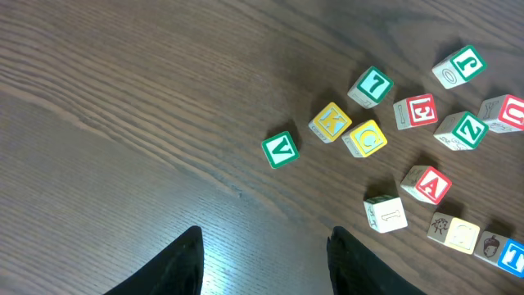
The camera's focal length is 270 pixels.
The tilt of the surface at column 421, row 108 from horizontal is 2 degrees.
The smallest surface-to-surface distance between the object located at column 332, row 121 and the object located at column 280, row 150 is 25 mm.
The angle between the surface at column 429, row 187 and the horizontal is 1 degree.
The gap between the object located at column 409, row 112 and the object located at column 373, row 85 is 18 mm.
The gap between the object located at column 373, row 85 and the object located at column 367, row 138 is 17 mm.
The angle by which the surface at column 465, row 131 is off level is 1 degree.
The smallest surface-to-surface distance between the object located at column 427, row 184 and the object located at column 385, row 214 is 17 mm.
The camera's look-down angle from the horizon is 87 degrees.
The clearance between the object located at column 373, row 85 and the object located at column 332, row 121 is 26 mm.
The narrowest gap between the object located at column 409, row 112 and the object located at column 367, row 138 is 29 mm.
